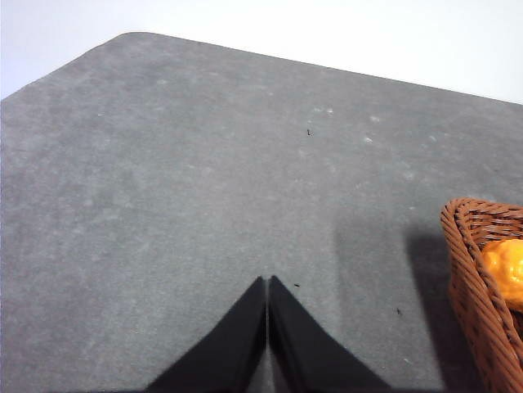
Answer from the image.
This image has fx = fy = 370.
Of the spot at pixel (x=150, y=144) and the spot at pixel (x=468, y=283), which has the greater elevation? the spot at pixel (x=468, y=283)
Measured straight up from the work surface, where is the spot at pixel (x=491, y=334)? about 6.1 centimetres
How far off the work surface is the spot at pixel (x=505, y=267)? about 5.4 centimetres
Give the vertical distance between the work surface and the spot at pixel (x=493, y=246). about 5.4 centimetres
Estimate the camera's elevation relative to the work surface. about 21.0 centimetres
